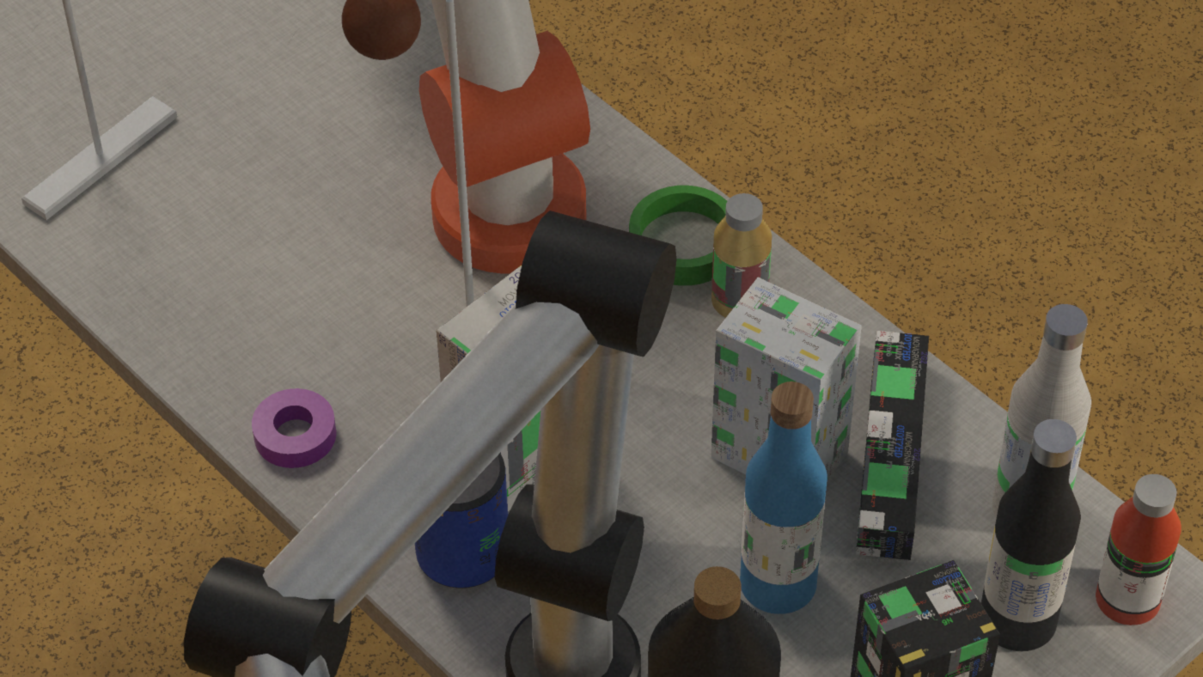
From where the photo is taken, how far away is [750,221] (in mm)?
2169

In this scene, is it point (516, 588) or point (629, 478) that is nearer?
point (516, 588)

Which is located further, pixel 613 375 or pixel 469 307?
pixel 469 307

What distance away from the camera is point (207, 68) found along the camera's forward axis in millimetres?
2447

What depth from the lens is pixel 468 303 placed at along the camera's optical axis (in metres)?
2.09

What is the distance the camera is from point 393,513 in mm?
1725

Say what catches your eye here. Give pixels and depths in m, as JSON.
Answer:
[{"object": "box", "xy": [893, 446], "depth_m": 2.118}]

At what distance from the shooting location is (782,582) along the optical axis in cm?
203.1

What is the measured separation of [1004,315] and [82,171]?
55.70 inches

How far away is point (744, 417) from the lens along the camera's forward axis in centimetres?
209.3

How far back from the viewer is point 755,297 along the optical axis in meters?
2.06

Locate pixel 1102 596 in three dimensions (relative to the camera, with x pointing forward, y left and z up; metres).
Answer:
(2.053, -0.384, -0.198)

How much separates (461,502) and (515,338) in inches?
11.69

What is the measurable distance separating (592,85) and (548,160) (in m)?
1.41

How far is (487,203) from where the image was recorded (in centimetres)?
225.9

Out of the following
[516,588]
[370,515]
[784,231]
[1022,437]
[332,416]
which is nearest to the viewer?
[370,515]

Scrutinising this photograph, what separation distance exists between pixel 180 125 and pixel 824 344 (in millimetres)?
692

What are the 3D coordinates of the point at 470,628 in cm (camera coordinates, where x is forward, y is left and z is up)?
(205.8, 10.1, -22.3)
